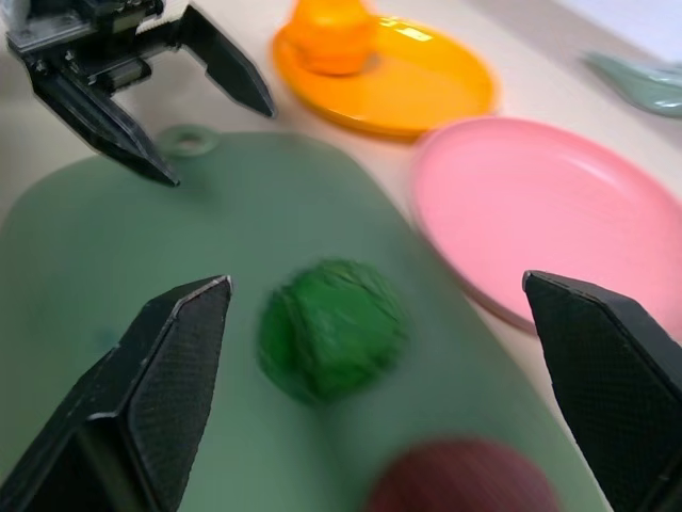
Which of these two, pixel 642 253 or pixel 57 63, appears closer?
pixel 57 63

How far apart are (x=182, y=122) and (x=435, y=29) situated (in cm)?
33.1

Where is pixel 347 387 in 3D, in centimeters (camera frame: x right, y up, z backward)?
(0.5, -5.5, -17.6)

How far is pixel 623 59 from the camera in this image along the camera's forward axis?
1.549ft

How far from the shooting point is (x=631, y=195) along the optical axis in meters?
0.297

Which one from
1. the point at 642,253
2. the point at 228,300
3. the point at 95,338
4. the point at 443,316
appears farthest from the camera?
the point at 642,253

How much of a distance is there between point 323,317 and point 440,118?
242 millimetres

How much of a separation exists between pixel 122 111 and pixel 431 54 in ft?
1.025

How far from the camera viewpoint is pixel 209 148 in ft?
0.905

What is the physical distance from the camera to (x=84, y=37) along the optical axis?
0.192 meters

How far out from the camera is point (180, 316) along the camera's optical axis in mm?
72

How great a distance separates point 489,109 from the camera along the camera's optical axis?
0.346 meters

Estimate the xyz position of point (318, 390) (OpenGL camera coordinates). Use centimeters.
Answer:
(-0.7, -5.4, -16.7)

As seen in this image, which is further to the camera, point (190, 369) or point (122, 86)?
point (122, 86)

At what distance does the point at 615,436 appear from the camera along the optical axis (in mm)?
69

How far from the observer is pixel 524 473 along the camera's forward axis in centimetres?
12.5

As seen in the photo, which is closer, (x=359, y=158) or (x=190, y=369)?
(x=190, y=369)

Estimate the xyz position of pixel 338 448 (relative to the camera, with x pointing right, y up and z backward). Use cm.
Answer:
(0.1, -7.8, -16.9)

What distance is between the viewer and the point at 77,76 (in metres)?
0.188

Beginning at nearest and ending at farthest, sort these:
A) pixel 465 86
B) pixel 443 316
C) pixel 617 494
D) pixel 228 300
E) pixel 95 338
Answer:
pixel 617 494 < pixel 228 300 < pixel 95 338 < pixel 443 316 < pixel 465 86

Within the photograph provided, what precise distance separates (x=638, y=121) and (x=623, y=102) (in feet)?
0.114

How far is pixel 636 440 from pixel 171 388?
73 millimetres
